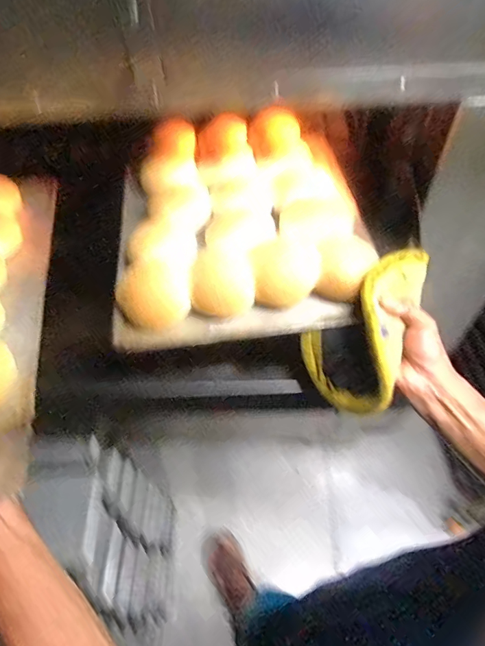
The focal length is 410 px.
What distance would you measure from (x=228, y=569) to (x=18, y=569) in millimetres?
889

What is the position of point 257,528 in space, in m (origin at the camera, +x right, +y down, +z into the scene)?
(0.048, 0.640, 1.300)

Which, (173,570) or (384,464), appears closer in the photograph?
(173,570)

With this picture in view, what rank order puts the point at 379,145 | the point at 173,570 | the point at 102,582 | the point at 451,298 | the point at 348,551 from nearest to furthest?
the point at 379,145, the point at 102,582, the point at 451,298, the point at 173,570, the point at 348,551

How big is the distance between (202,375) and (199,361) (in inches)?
0.90

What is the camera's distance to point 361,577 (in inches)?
19.56

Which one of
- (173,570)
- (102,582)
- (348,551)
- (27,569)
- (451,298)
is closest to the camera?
(27,569)

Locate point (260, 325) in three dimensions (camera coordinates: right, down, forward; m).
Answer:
(0.021, 0.002, 0.475)

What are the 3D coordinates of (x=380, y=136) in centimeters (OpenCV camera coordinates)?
(21.1, -28.6, 62.4)

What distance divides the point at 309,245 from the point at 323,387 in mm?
179

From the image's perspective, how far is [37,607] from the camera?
14.47 inches

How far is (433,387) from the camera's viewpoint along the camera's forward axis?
44.0cm

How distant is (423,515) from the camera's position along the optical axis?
4.104 ft

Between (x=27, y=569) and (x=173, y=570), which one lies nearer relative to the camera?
(x=27, y=569)

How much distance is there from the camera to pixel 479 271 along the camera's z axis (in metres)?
0.918

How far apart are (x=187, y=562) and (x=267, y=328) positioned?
100.5 cm

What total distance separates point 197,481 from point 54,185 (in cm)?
98.7

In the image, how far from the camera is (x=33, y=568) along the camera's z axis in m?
0.394

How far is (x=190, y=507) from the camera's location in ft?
4.214

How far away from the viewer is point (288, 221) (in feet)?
1.770

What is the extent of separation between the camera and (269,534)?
129.7 centimetres

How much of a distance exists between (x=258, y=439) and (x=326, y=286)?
3.369ft
